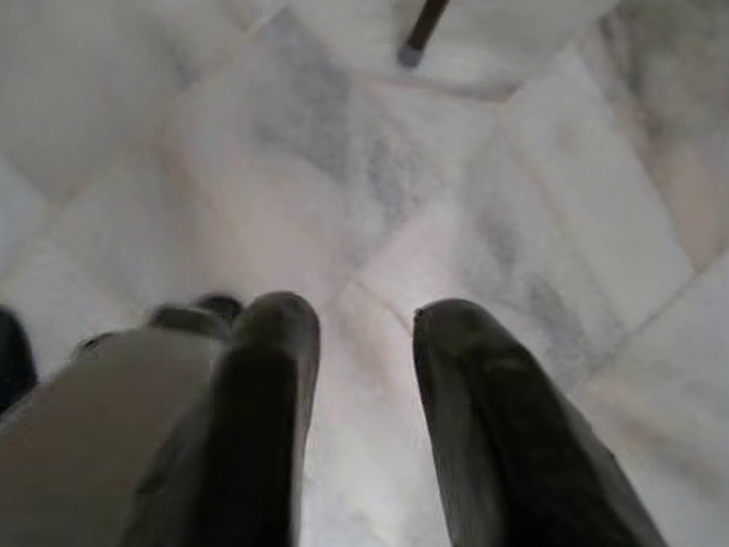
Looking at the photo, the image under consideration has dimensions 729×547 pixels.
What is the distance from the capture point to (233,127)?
0.626 metres

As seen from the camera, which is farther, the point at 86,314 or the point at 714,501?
the point at 714,501

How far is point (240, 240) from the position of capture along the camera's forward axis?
0.631 m

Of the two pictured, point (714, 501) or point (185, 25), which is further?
point (714, 501)

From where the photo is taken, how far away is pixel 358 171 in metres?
0.644

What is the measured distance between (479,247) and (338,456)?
0.966 feet

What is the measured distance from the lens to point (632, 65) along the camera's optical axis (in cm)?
68.1

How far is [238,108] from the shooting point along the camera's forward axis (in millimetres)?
625

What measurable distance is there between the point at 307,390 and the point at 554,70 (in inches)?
26.59

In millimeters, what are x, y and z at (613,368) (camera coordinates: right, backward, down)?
(302, -692, 116)

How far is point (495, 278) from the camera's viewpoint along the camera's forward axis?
2.195ft

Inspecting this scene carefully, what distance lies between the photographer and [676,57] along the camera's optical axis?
0.687 metres

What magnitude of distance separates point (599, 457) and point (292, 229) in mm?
585

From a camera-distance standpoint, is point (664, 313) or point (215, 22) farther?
point (664, 313)

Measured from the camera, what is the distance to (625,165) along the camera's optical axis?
685 millimetres

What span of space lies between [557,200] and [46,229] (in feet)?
1.909

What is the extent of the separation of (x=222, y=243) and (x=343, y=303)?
0.152 metres

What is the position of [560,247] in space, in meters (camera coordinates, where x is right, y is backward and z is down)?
(0.232, -0.678, -0.030)

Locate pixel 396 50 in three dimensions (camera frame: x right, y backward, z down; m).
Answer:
(0.036, -0.644, -0.252)

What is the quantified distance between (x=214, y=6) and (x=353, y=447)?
52.3 centimetres

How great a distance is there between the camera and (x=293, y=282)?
63.9cm
